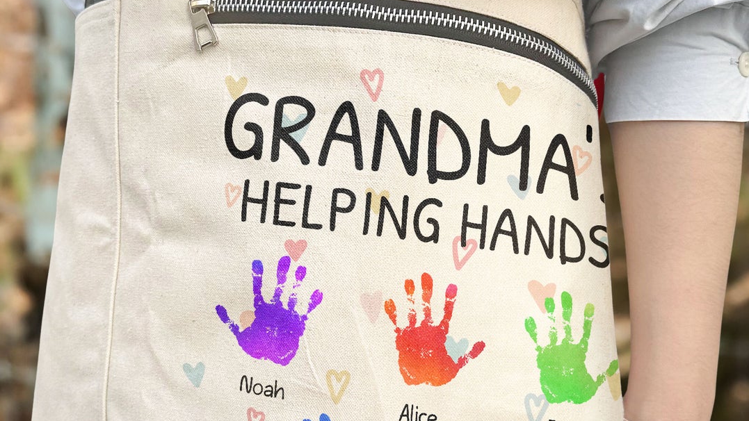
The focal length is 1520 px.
> Looking at this photo, what's the depth of the metal zipper? Give it in cm. Tell me briefly.
80.7 cm from the camera.
> distance from camera to the shirt cuff? Give it in cm. Tell me briefly.
86.4 cm.
> What's the range from the camera to the canvas apron at pixel x=339, y=302? Give it in cm. Tell me briefly.
80.0 cm, roughly.
> What's the distance to the apron pocket at pixel x=81, y=277 from the camera position? Give it in cm. Tell me briefly.
I'd say 90.4 cm.
> how far away is the apron pocket at pixel x=81, y=277 from the shirt cuff at pixel x=696, y=68
Give it in cm. Tell me briefly.
Around 37.9 cm, point to point.
> Could you work out the distance between the canvas apron at pixel x=339, y=302 and the metal zipper at pixel x=380, y=18? Give it in cm. Tell me briefly.
Around 15.2 cm.
> Find the depth of the surface at x=443, y=60. Give it in cm. Tell me briefly.
Depth: 80.6 cm.
> How far into the scene is the surface at x=532, y=144, counting from the camera? Give it in cm. Tell me briefly.
I'd estimate 81.8 cm.
